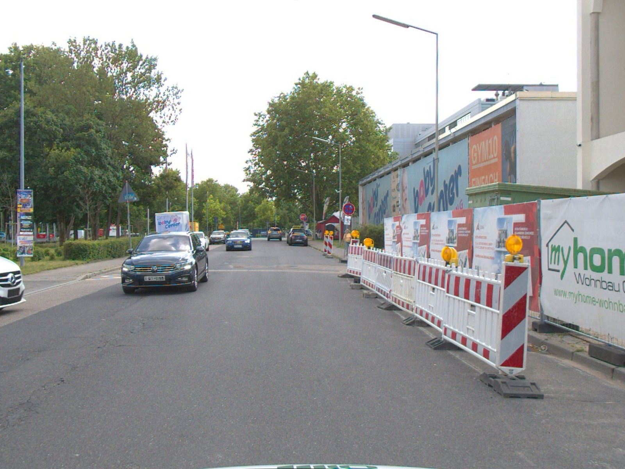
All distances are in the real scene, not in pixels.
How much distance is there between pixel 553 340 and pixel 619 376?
194 centimetres

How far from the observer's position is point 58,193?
4876cm

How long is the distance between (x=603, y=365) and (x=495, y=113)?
83.0 ft

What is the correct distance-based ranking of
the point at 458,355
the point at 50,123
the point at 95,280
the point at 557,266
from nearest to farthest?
the point at 458,355 → the point at 557,266 → the point at 95,280 → the point at 50,123

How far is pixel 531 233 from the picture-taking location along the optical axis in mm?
10610

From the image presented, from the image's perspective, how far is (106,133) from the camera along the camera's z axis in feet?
177

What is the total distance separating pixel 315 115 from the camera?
79.1 metres

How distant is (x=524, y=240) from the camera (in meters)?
10.8

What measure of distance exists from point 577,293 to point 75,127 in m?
50.3

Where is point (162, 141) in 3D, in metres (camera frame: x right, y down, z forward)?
(-14.86, -8.82, 62.12)

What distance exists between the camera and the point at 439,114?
75.9 feet

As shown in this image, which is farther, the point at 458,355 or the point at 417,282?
the point at 417,282

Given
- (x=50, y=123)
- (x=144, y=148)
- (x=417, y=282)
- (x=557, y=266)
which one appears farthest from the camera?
(x=144, y=148)

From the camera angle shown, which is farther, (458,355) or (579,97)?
(579,97)

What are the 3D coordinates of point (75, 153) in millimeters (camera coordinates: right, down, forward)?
(-18697, -6119, 49235)

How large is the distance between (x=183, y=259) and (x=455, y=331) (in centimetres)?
885

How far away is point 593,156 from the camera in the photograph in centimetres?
2278

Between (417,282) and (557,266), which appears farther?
(417,282)

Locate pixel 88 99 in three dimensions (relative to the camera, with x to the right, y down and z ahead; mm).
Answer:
(-19741, -11317, 55045)

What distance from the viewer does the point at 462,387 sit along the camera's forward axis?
6710 millimetres

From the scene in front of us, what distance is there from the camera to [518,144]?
96.5 ft

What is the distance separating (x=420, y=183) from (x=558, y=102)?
19.5 m

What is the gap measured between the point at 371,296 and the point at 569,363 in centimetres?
717
